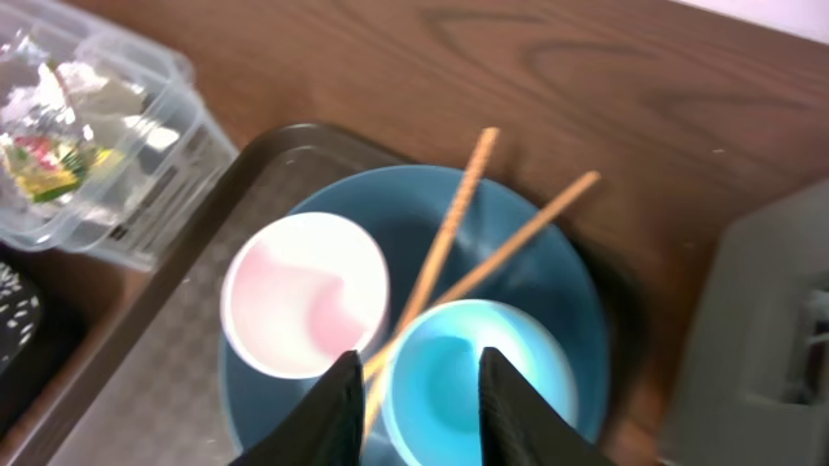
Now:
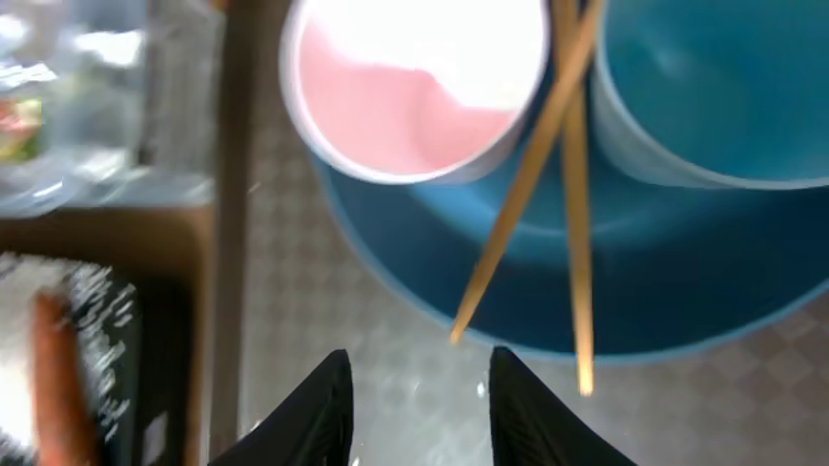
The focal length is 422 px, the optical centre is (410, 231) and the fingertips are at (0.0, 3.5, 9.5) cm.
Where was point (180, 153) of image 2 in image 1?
[145, 238]
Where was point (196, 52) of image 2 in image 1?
[202, 176]
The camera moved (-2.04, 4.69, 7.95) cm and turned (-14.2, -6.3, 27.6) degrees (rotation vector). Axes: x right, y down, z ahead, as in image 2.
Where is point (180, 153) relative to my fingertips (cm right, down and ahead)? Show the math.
Same point in image 1: (145, 238)
Lens distortion: small
Without the rotation = (145, 238) rotated by (14.2, 6.3, -27.6) degrees = (213, 244)
Shift in y = 244 − 153 = 91 px
Pixels from centre = 244 − 231 = 13 px
Depth = (focal length × move down − pixels from centre × move ahead) / shift = (422 × 4.69 − 13 × 7.95) / 91 = (1979.18 − 103.35) / 91 = 1875.83 / 91 = 20.6 cm
Right of the camera = (x − centre x) × depth / focal length = (180 − 410) × 20.6 / 422 = -11.2 cm
Down from the camera = (y − centre y) × depth / focal length = (153 − 231) × 20.6 / 422 = -3.8 cm
Offset = (right, down, depth) − fingertips = (-11.2, -3.8, 20.6) − (0.0, 3.5, 9.5) = (-11.2, -7.3, 11.1) cm
Would closing now pinch that exact spot? no
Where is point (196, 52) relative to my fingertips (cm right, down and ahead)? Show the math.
Same point in image 1: (202, 176)
Lens distortion: small
Without the rotation = (202, 176) rotated by (14.2, 6.3, -27.6) degrees = (224, 167)
Shift in y = 167 − 52 = 115 px
Pixels from centre = 167 − 231 = -64 px
Depth = (focal length × move down − pixels from centre × move ahead) / shift = (422 × 4.69 − (-64) × 7.95) / 115 = (1979.18 − (-508.8)) / 115 = 2487.98 / 115 = 21.6 cm
Right of the camera ≈ -11.1 cm
Down from the camera ≈ -9.3 cm
Offset = (right, down, depth) − fingertips = (-11.1, -9.3, 21.6) − (0.0, 3.5, 9.5) = (-11.1, -12.8, 12.1) cm
Would closing now pinch that exact spot? no
